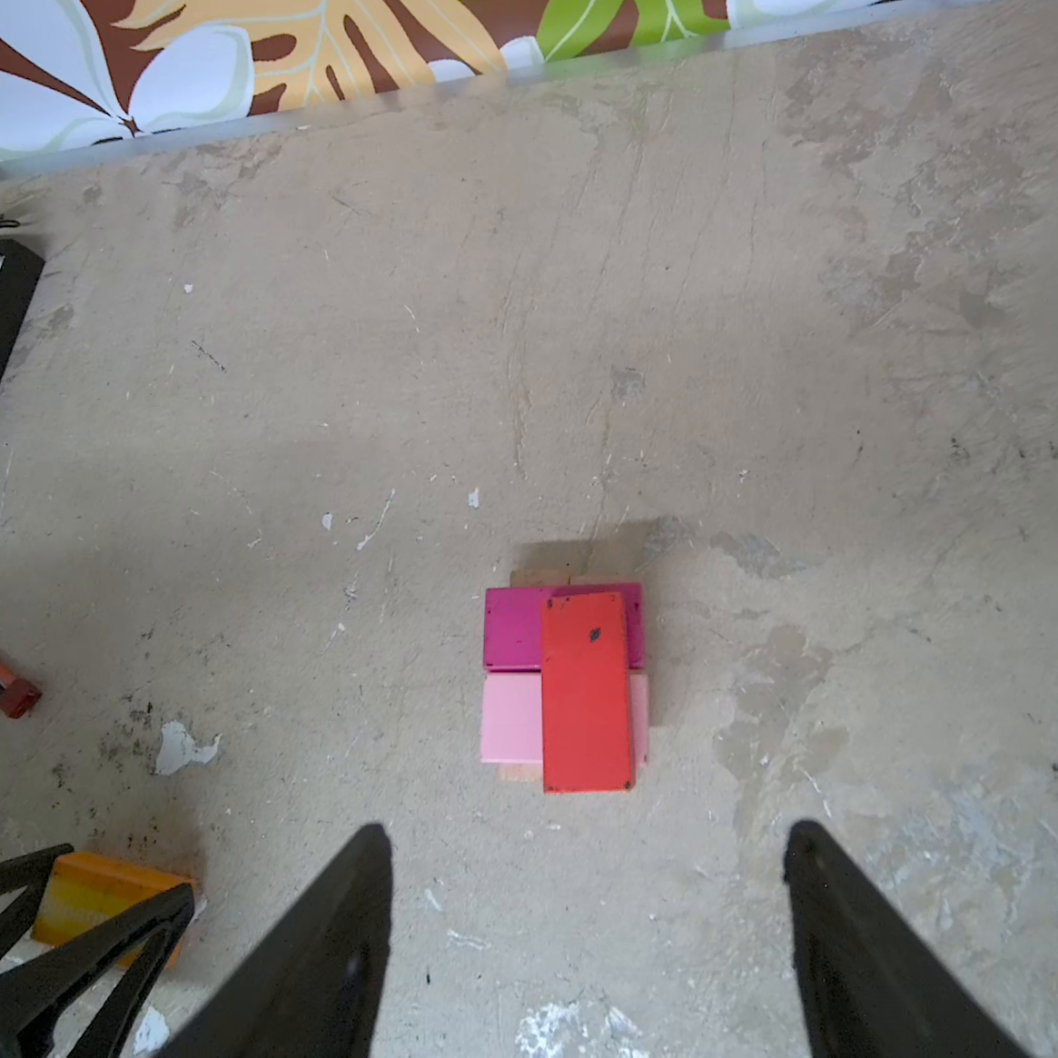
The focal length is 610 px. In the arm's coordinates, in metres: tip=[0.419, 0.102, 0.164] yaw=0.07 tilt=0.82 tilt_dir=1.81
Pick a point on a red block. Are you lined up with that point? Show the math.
Red block: at (589, 749)
Where the gripper would land if it went straight down: (645, 785)
Gap right in the picture ≈ -0.015 m
Gap up in the picture ≈ 0.013 m
Picture right, in the arm's axes = (cos(yaw), sin(yaw)) = (cos(0.07), sin(0.07)) = (0.998, 0.070)
Picture up, in the arm's axes = (-sin(yaw), cos(yaw)) = (-0.070, 0.998)
Move = gap right × picture right + gap up × picture up = -0.015 × (0.998, 0.070) + 0.013 × (-0.070, 0.998) = (-0.016, 0.012) m
Target = tip + move = (0.419, 0.102) + (-0.016, 0.012) = (0.403, 0.114) m
Distance to move = √((-0.016)² + 0.012²) = 0.02000 m
Lined up (within 0.02 m)? 0.02000 ≥ 0.02, so no
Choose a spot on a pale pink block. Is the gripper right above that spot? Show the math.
Pale pink block: at (510, 742)
Where the gripper would land if it went straight down: (645, 785)
Gap right in the picture ≈ -0.046 m
Gap up in the picture ≈ 0.015 m
Picture right, in the arm's axes = (cos(yaw), sin(yaw)) = (cos(0.07), sin(0.07)) = (0.998, 0.070)
Picture up, in the arm's axes = (-sin(yaw), cos(yaw)) = (-0.070, 0.998)
Move = gap right × picture right + gap up × picture up = -0.046 × (0.998, 0.070) + 0.015 × (-0.070, 0.998) = (-0.047, 0.012) m
Target = tip + move = (0.419, 0.102) + (-0.047, 0.012) = (0.372, 0.114) m
Distance to move = √((-0.047)² + 0.012²) = 0.049 m
Lined up (within 0.02 m)? 0.049 ≥ 0.02, so no
